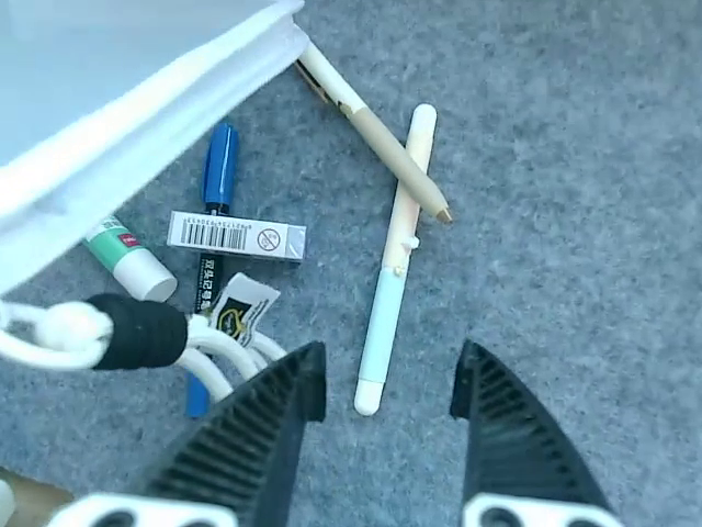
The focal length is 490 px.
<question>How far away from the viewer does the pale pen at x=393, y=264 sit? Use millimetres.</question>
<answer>224 mm</answer>
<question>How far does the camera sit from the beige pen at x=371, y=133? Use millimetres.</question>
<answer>224 mm</answer>
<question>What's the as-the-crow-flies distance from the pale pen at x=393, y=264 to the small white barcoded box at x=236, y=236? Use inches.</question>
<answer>3 in</answer>
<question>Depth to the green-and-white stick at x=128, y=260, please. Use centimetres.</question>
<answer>24 cm</answer>
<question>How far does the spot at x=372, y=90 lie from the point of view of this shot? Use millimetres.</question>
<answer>244 mm</answer>
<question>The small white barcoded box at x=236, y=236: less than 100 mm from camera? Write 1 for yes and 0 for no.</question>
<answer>0</answer>
